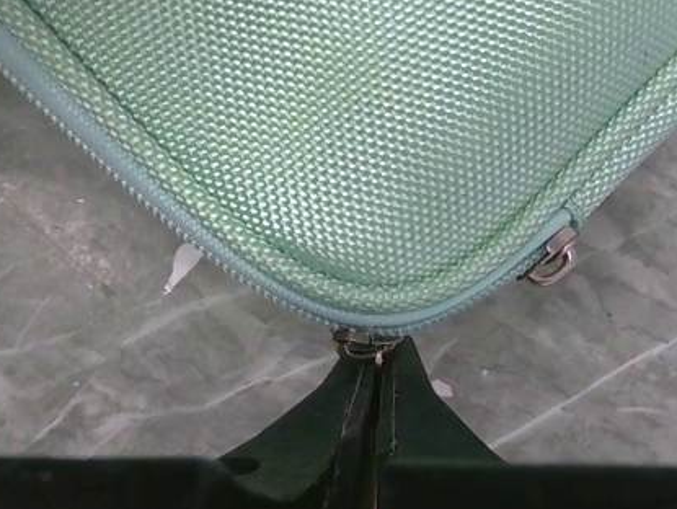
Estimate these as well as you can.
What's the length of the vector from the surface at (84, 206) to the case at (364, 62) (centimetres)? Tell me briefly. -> approx 11.7 cm
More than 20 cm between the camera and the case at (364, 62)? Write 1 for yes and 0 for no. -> 0
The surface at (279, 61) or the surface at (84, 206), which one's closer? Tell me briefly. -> The surface at (279, 61) is closest.
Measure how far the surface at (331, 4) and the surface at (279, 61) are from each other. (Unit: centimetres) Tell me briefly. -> 1.3 cm or so.
